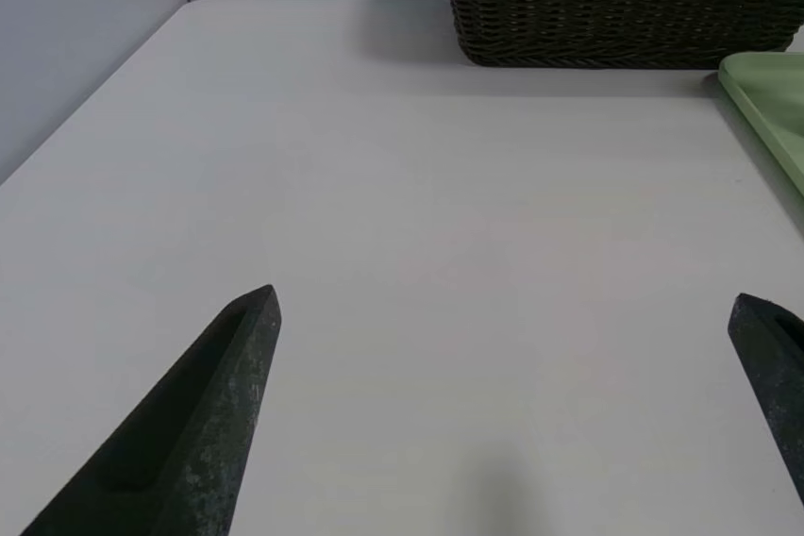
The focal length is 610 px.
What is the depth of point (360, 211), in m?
0.307
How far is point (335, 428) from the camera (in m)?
0.212
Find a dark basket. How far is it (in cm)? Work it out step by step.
Pixel: (573, 25)
Edges: (456, 25), (800, 25)
Size in the image = 800 - 456 = 344 px
Physical size ≈ 23.5 cm
Distance = focal length · physical size / size in the image = 610 · 23.5 / 344 = 41.7 cm
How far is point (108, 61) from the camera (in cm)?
44.9
